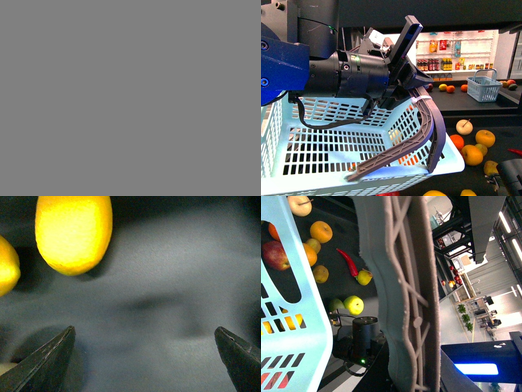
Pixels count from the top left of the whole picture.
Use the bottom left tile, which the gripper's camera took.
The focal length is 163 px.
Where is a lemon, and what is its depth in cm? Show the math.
Pixel: (73, 233)
Edge pixels: (35, 235), (111, 235)
Size in the image = 111 - 35 = 76 px
Physical size: about 6.1 cm
Depth = focal length * physical size / size in the image = 163 * 6.1 / 76 = 13.1 cm
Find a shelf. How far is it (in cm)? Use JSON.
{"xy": [171, 278], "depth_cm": 15.9}
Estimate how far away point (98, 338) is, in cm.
16.8
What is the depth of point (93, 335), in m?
0.17
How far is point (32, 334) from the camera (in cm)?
17.6
